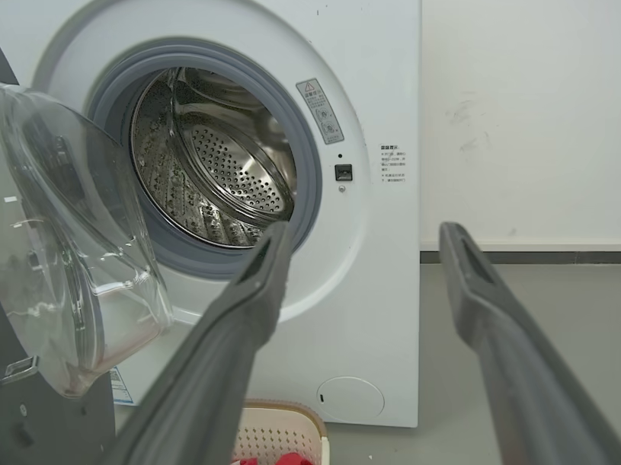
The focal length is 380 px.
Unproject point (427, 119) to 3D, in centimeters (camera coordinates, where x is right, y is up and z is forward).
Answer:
(31.2, 30.5, 98.1)

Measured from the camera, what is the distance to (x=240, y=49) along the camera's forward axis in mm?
456

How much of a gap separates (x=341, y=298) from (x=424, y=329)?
436 mm

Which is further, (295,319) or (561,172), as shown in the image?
(561,172)

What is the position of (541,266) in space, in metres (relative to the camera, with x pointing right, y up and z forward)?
(0.689, -0.105, 1.066)

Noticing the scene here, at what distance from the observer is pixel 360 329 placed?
0.58m

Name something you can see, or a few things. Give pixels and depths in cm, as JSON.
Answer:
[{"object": "machine", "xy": [361, 94], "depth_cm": 43.0}]

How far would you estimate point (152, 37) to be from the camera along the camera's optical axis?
0.48 m

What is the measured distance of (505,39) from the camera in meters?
0.85

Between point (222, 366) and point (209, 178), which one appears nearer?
point (222, 366)

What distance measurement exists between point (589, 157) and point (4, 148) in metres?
1.16

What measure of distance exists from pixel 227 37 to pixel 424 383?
70.7 centimetres

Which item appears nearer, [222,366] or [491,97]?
[222,366]

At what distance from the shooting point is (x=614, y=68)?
2.692ft

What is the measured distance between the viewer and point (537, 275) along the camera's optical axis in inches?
40.71

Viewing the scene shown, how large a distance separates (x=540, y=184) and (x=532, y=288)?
0.958 feet

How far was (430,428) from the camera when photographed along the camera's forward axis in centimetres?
67.9

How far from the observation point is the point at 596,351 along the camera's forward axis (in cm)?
76.1
